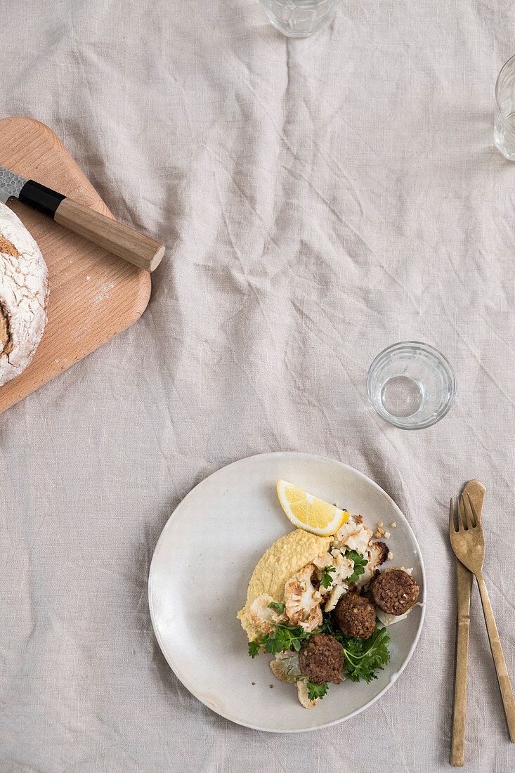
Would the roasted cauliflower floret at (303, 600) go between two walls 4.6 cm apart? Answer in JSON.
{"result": true}
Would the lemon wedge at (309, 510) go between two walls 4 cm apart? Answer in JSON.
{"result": true}
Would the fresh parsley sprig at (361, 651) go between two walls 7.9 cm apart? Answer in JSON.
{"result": true}
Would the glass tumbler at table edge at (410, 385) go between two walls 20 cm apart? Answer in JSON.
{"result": true}
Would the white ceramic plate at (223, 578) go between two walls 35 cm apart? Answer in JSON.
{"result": true}
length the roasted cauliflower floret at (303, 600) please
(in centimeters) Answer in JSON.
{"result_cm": 4.9}
